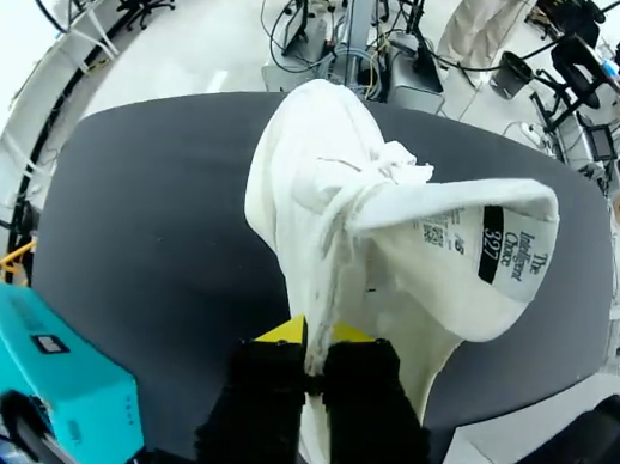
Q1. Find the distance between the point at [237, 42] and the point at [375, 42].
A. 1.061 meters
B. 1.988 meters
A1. A.

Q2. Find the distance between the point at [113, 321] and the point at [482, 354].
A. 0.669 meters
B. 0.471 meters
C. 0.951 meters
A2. B.

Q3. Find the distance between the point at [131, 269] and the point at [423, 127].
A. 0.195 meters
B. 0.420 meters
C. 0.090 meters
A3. B.

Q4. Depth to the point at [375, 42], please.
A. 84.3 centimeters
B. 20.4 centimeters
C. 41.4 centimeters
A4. A.

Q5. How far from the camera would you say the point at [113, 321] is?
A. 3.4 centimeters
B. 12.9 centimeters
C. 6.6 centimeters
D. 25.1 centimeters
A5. D.

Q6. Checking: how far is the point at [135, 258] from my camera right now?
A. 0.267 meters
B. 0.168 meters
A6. A.

